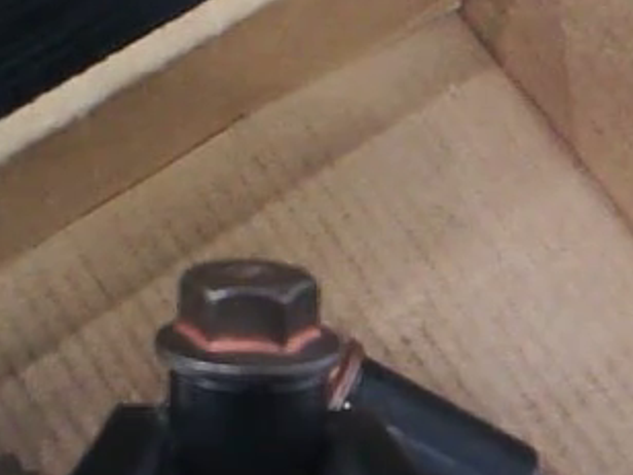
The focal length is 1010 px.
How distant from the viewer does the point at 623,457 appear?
194mm

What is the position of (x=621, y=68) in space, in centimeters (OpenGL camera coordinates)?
(5.3, 2.9, -18.2)

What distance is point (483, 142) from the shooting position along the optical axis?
0.206m

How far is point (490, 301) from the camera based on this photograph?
0.650 ft

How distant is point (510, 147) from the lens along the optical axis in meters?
0.206

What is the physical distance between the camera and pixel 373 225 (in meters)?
0.198

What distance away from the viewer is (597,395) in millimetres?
197

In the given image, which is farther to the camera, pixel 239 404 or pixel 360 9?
pixel 360 9

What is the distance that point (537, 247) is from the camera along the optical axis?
202mm

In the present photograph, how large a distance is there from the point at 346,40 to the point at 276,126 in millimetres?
22

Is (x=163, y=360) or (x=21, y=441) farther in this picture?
(x=21, y=441)

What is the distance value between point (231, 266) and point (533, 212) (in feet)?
0.339

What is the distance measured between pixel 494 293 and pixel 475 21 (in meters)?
0.053

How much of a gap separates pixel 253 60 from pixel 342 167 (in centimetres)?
3.3

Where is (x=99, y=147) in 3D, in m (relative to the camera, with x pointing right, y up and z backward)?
(-0.036, 0.015, -0.167)

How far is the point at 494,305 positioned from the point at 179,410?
0.104 meters

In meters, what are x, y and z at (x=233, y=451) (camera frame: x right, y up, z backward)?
(-0.008, -0.022, -0.103)

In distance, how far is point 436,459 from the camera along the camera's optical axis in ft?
0.570

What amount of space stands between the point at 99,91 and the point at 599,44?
0.289ft

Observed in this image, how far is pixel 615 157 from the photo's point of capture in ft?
0.634

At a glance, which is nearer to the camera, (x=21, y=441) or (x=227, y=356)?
(x=227, y=356)
